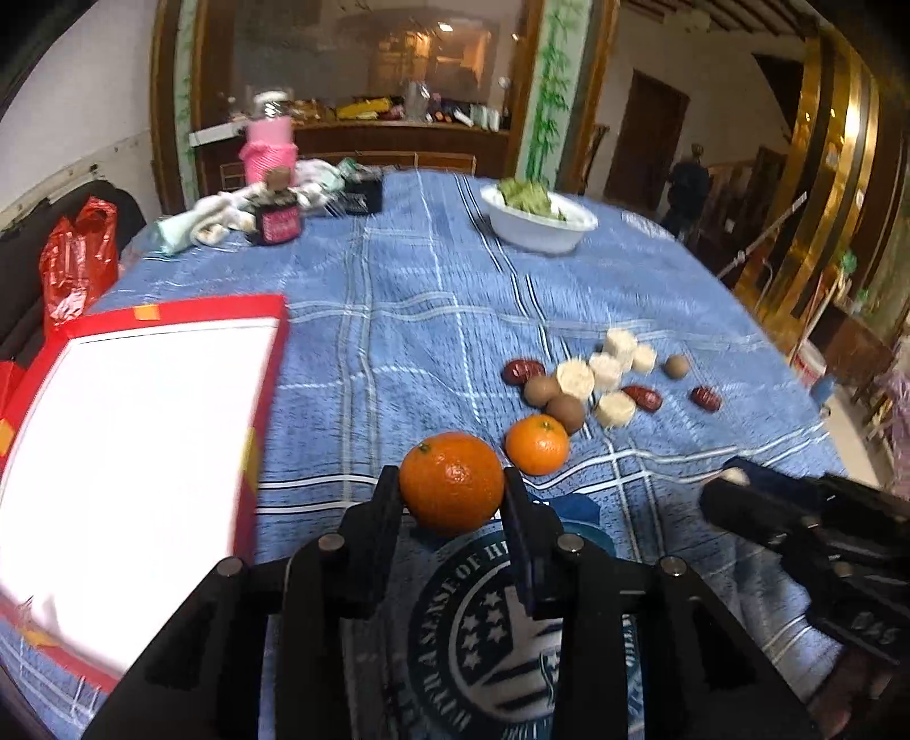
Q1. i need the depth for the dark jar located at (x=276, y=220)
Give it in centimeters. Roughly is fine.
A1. 32 centimeters from the camera.

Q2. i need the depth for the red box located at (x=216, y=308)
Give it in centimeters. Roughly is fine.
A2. 22 centimeters from the camera.

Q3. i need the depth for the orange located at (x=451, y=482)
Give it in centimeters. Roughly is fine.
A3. 10 centimeters from the camera.

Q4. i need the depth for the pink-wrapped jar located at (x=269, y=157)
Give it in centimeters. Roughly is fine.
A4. 36 centimeters from the camera.

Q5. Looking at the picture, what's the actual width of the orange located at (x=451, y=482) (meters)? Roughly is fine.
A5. Around 0.03 meters across.

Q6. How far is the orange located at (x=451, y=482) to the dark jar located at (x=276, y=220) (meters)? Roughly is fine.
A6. ~0.36 meters

